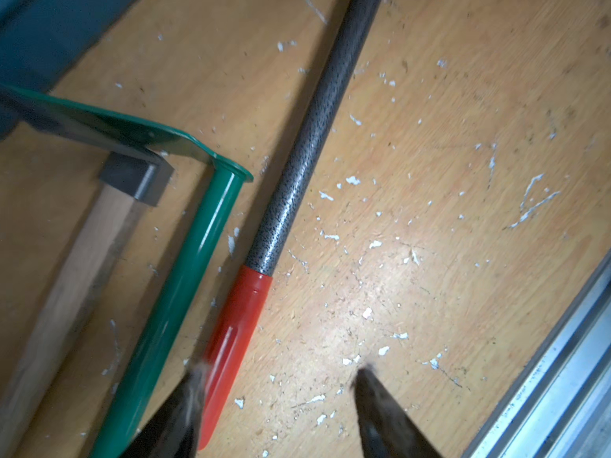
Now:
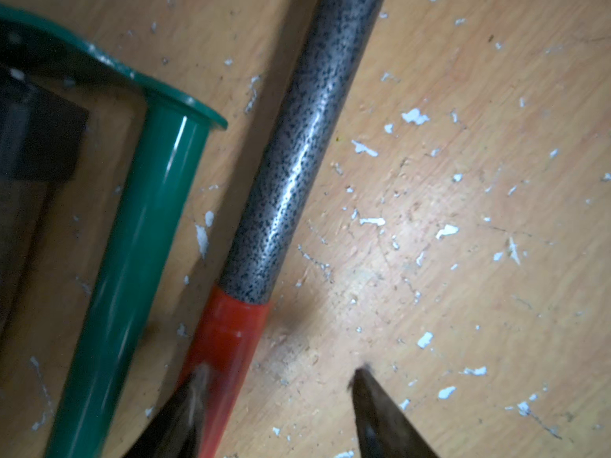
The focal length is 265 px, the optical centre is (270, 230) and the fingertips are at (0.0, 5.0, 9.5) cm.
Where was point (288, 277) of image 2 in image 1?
[282, 269]
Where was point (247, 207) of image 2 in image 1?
[263, 220]
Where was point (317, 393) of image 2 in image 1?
[300, 350]
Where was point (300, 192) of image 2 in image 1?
[291, 213]
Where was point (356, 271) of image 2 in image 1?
[323, 266]
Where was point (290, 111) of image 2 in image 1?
[286, 174]
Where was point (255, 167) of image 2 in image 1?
[267, 201]
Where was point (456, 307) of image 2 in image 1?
[384, 292]
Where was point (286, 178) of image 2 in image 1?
[284, 205]
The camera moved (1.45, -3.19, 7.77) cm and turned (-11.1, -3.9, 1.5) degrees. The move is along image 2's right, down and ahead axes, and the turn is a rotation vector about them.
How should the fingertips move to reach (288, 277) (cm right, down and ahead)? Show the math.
Match in image 1: (282, 269)
Lens distortion: small
Without the rotation = (282, 269) rotated by (11.1, 3.9, -1.5) degrees = (300, 217)
Parallax in y = 217 - 277 = -60 px
Pixels from centre = 217 - 230 = -13 px
Depth = (focal length × move down - pixels from centre × move ahead) / parallax = (265 × (-3.19) - (-13) × 7.77) / (-60) = (-845.35 - (-101.01)) / (-60) = -744.34 / (-60) = 12.4 cm
Right of the camera = (x - centre x) × depth / focal length = (288 - 270) × 12.4 / 265 = 0.8 cm
Down from the camera = (y - centre y) × depth / focal length = (277 - 230) × 12.4 / 265 = 2.2 cm
From the fingertips = (right, down, depth) - fingertips = (0.8, 2.2, 12.4) - (0.0, 5.0, 9.5) = (0.8, -2.8, 2.9) cm
Would the fingertips close on that exact spot? no
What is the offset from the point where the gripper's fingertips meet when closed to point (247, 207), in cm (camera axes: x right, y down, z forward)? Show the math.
Match in image 1: (263, 220)
Lens distortion: small
Without the rotation = (263, 220) rotated by (11.1, 3.9, -1.5) degrees = (280, 167)
Parallax in y = 167 - 207 = -40 px
Pixels from centre = 167 - 230 = -63 px
Depth = (focal length × move down - pixels from centre × move ahead) / parallax = (265 × (-3.19) - (-63) × 7.77) / (-40) = (-845.35 - (-489.51)) / (-40) = -355.84 / (-40) = 8.9 cm
Right of the camera = (x - centre x) × depth / focal length = (247 - 270) × 8.9 / 265 = -0.8 cm
Down from the camera = (y - centre y) × depth / focal length = (207 - 230) × 8.9 / 265 = -0.8 cm
From the fingertips = (right, down, depth) - fingertips = (-0.8, -0.8, 8.9) - (0.0, 5.0, 9.5) = (-0.8, -5.8, -0.6) cm
Would the fingertips close on that exact spot? no
